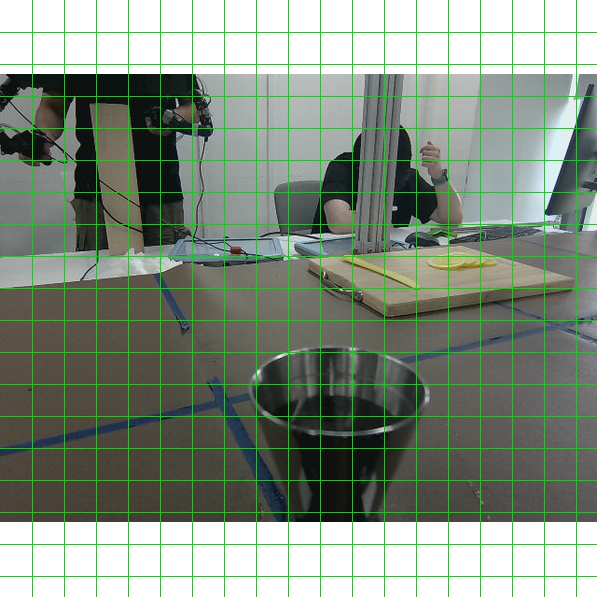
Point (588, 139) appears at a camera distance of 112.2 cm.
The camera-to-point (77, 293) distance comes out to 60.1 cm.
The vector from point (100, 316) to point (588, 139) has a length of 123.9 cm.
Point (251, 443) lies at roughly 30.4 cm from the camera.
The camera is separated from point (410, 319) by 52.7 cm.
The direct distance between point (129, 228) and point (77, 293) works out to 67.1 cm.
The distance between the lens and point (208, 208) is 261.3 cm.
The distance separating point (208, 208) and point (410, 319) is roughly 226.8 cm.
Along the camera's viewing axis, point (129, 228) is 122.1 cm out.
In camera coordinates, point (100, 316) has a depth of 52.4 cm.
